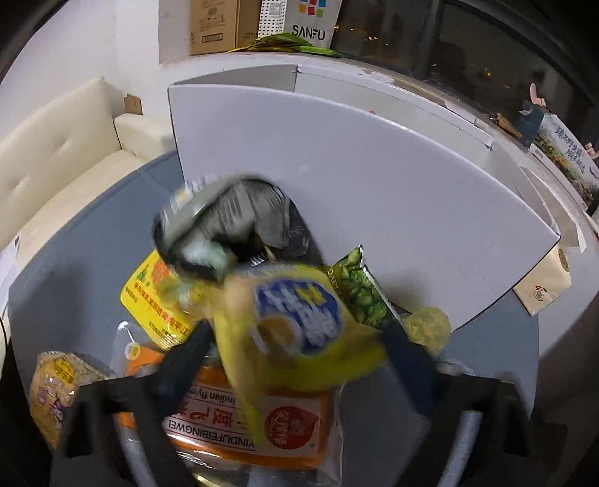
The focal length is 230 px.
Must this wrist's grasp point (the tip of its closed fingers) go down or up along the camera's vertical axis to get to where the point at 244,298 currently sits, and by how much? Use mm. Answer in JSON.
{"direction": "up", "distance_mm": 22}

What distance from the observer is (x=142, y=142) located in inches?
26.32

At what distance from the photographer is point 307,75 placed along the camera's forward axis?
24.3 cm

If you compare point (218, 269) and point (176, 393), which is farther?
point (218, 269)

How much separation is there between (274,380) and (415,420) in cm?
11.2

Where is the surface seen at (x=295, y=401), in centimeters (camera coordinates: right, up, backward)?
(0.0, -7.7, -10.8)

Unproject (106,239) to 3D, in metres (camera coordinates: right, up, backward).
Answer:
(-0.189, 0.020, -0.174)

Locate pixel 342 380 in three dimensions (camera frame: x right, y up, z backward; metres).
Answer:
(0.022, -0.057, -0.096)

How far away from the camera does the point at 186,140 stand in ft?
0.527

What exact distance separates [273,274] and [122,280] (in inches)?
5.67

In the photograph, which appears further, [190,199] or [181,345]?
[190,199]

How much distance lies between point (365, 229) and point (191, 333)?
0.361ft

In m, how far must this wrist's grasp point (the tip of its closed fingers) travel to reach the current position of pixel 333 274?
0.035

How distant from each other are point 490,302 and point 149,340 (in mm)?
231

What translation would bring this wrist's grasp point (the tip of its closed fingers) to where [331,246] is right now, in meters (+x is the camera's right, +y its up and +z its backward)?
(0.025, 0.046, -0.033)

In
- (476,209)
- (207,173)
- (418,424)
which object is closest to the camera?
(476,209)

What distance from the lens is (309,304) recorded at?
9.1cm

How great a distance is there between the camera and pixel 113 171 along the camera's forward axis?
0.678m

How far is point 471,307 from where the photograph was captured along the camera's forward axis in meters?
0.122

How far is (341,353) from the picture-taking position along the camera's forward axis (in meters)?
0.093

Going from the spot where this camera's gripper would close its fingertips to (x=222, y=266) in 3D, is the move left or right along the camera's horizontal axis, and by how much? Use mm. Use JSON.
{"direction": "left", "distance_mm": 31}

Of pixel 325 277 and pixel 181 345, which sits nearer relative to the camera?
pixel 181 345

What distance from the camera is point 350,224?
0.453 ft

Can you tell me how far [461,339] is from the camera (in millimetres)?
148

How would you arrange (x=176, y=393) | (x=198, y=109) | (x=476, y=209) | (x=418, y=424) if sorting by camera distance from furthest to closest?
1. (x=198, y=109)
2. (x=418, y=424)
3. (x=476, y=209)
4. (x=176, y=393)

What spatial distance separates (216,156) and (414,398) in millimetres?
190

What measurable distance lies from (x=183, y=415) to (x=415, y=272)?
0.163 m
